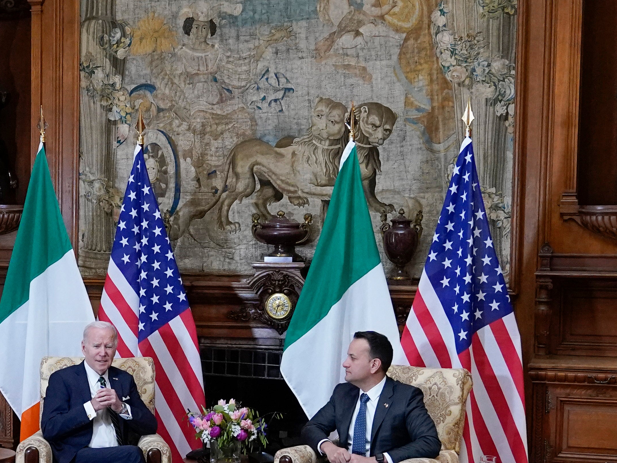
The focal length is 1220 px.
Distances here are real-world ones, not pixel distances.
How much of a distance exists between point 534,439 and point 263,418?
5.14 feet

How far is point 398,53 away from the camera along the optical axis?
7355 mm

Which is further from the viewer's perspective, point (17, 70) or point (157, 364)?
point (17, 70)

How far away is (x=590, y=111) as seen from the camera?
753cm

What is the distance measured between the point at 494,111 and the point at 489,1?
0.62m

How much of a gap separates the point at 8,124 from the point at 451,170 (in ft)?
9.54

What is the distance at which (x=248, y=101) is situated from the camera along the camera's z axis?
7.50 meters

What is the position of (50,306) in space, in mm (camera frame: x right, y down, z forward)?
(-1458, 420, 6798)

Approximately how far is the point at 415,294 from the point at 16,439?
2443mm

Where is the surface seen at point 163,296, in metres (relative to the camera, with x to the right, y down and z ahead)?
(-0.81, 0.36, 6.76)

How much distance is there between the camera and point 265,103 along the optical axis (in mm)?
7473

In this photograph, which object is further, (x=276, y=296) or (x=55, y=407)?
(x=276, y=296)

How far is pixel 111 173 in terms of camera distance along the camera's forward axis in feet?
24.9

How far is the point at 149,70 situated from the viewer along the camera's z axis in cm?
757

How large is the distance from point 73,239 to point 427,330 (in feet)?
7.66

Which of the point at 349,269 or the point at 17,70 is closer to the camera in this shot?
the point at 349,269

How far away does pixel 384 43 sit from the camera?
290 inches

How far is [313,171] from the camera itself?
7.42 metres

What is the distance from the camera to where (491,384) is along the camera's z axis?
21.4ft

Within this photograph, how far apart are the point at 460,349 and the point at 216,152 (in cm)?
201

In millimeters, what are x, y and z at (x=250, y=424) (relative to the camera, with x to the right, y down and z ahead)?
(-271, 913, 5737)
